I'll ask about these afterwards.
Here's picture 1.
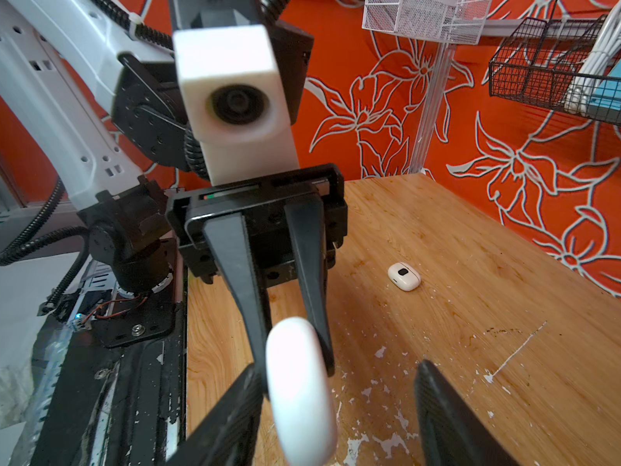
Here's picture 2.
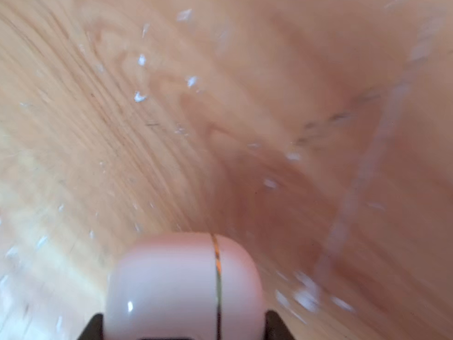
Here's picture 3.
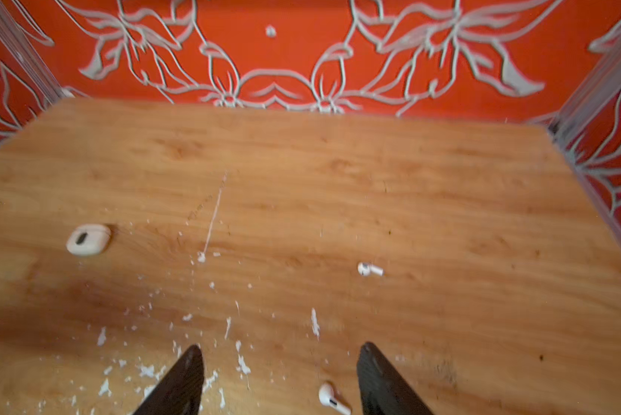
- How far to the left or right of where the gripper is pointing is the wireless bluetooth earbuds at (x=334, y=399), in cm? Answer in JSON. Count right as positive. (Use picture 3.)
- {"right_cm": 5.3}
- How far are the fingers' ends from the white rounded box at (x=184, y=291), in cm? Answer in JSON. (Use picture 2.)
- {"answer_cm": 2.5}
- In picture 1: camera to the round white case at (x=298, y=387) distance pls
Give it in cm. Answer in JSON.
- {"answer_cm": 9.0}
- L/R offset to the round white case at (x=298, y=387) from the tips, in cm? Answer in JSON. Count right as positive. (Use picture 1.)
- {"right_cm": -1.3}
